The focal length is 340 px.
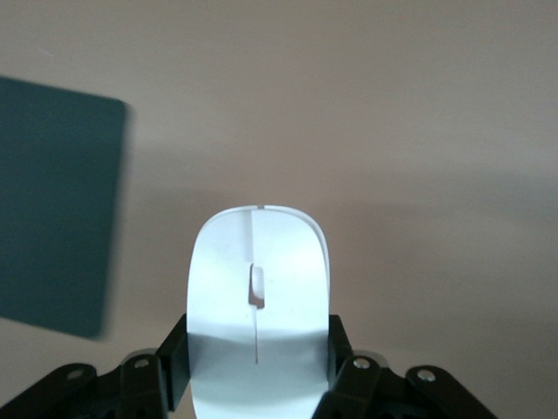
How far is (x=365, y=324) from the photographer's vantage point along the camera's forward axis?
0.275 m

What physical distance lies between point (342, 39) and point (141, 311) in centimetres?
27.0

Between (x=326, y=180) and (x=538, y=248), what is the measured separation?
6.62 inches

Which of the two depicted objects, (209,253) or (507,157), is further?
(507,157)

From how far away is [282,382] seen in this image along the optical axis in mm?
144

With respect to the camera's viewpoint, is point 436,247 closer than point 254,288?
No

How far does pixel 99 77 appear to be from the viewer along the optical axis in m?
0.265

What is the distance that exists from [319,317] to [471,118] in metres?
0.196

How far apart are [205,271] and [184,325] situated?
25 millimetres

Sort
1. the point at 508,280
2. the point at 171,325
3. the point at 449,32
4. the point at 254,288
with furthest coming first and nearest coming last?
the point at 171,325 > the point at 508,280 > the point at 449,32 > the point at 254,288

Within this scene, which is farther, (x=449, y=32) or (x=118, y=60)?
(x=118, y=60)

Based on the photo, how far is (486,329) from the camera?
26.7cm

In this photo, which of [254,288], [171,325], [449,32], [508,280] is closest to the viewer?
[254,288]

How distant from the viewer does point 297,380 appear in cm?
14.3

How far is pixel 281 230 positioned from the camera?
5.47 inches

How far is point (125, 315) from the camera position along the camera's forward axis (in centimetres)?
29.3

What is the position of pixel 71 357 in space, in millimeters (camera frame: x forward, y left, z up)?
(304, 186, -133)

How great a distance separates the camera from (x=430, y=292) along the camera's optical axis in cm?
26.6

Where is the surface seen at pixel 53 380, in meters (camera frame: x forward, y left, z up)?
(0.104, 0.069, -0.053)

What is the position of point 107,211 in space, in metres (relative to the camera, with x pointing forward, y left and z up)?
(0.280, 0.140, -0.002)

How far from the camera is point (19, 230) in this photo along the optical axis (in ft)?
0.944

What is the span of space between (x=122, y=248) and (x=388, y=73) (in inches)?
9.85

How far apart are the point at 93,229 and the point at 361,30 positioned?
0.260m
